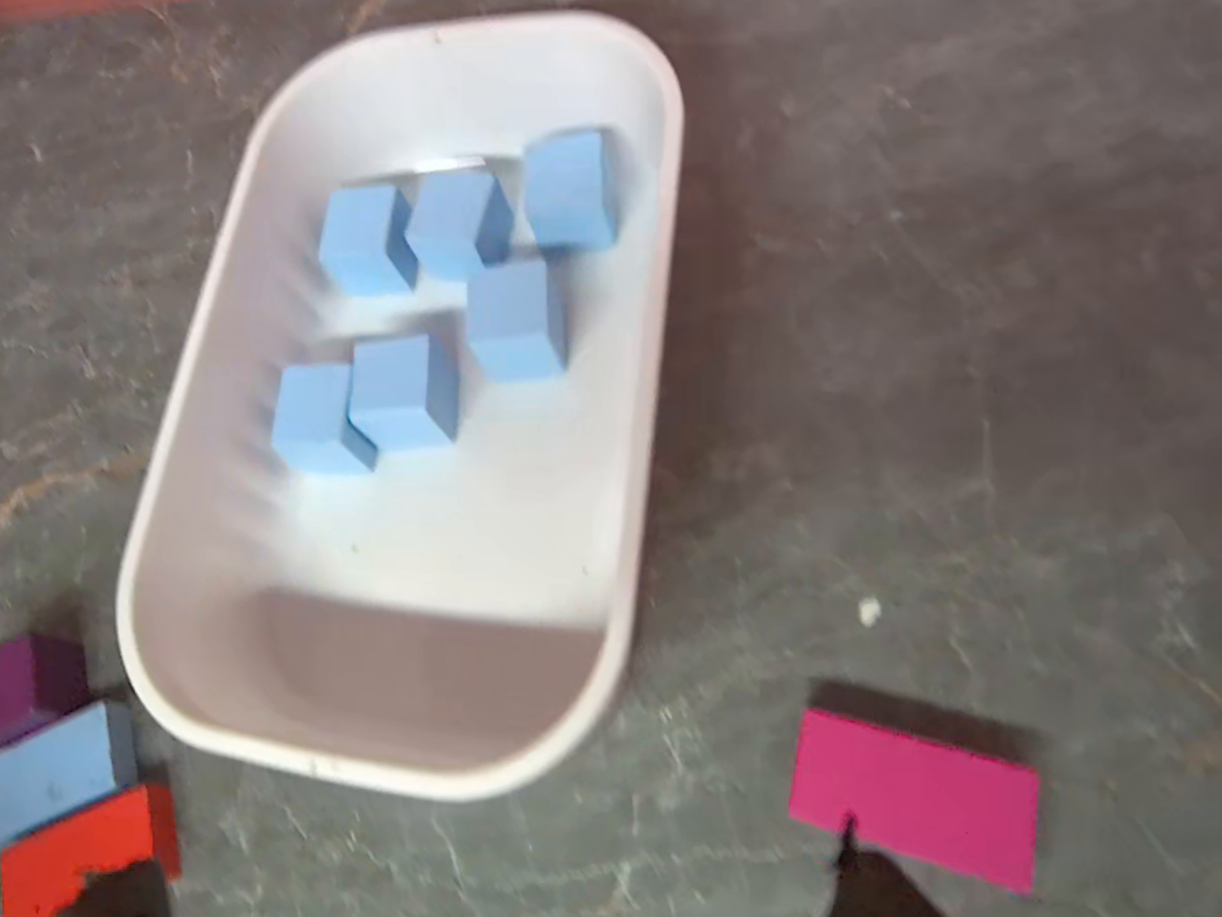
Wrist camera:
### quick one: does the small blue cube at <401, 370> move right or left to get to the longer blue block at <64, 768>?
Left.

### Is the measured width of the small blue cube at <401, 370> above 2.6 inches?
No.

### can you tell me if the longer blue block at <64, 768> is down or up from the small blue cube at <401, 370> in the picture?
Down.

